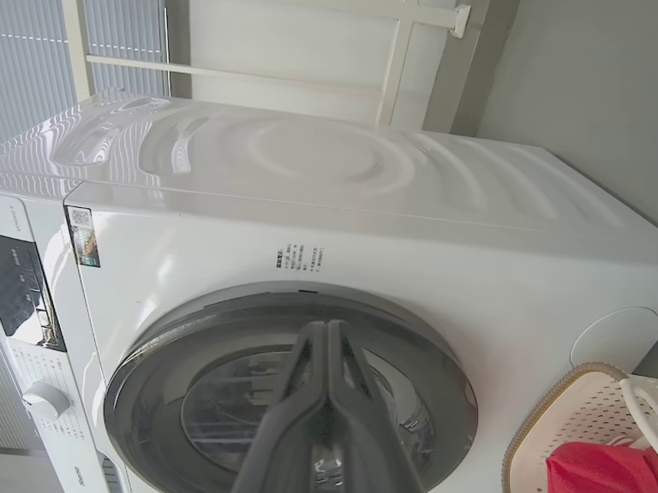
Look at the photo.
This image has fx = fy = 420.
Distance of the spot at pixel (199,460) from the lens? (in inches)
Somewhere near 22 inches.
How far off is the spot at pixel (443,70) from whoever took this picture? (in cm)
Roughly 117 centimeters.
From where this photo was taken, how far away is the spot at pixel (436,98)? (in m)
The depth is 1.21 meters.
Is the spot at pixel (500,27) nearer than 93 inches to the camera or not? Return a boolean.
true
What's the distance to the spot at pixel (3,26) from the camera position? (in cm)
Depth: 105 centimeters.
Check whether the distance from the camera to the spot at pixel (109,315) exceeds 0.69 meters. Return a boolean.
false
